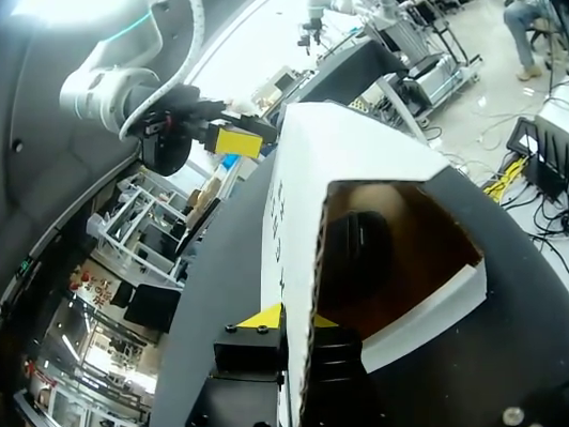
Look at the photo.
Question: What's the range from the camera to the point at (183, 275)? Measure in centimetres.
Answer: 175.3 cm

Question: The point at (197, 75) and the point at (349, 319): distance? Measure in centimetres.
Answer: 505.4 cm

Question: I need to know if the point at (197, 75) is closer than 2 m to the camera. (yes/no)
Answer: no

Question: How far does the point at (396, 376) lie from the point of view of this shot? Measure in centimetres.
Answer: 9.4 cm

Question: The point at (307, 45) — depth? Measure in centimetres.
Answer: 161.1 cm

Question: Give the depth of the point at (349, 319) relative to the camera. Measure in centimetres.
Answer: 15.1 cm

